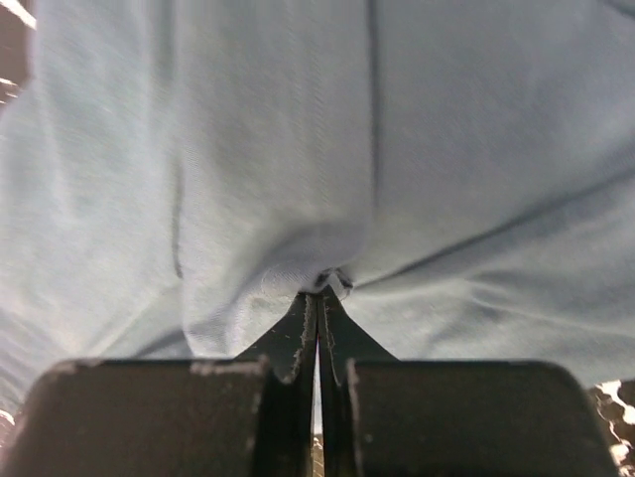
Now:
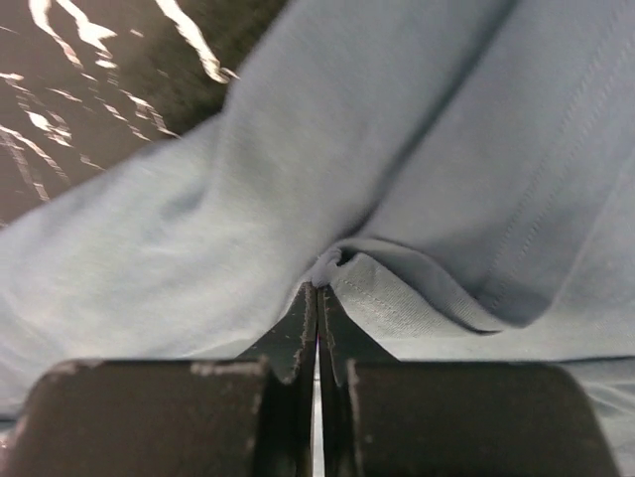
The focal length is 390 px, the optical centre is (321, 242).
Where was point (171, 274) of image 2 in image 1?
[90, 245]
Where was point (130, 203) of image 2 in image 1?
[23, 177]
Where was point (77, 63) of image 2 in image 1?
out of view
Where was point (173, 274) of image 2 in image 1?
[92, 245]
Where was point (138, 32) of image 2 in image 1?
out of view
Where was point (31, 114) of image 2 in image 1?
out of view
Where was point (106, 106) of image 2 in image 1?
out of view
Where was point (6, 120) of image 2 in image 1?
out of view
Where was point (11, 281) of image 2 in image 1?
out of view
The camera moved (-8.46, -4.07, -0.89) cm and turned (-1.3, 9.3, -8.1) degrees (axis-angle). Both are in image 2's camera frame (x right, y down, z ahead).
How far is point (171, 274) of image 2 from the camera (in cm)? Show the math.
Match in image 1: (90, 245)
Lens distortion: small
With the camera's turn undone = (90, 245) rotated by (1.3, -9.3, 8.1) degrees = (-3, 195)
Parallax in x = -3 - 171 = -174 px
Pixels from centre = -3 - 321 = -324 px
Depth = (focal length * move right - pixels from centre * move ahead) / parallax = (390 * (-8.46) - (-324) * (-0.89)) / (-174) = (-3299.4 - 288.36) / (-174) = -3587.76 / (-174) = 20.6 cm
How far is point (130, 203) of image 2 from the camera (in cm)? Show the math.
Match in image 1: (23, 177)
Lens distortion: small
With the camera's turn undone = (23, 177) rotated by (1.3, -9.3, 8.1) degrees = (-79, 104)
Parallax in x = -79 - 130 = -209 px
Pixels from centre = -79 - 321 = -400 px
Depth = (focal length * move right - pixels from centre * move ahead) / parallax = (390 * (-8.46) - (-400) * (-0.89)) / (-209) = (-3299.4 - 356) / (-209) = -3655.4 / (-209) = 17.5 cm
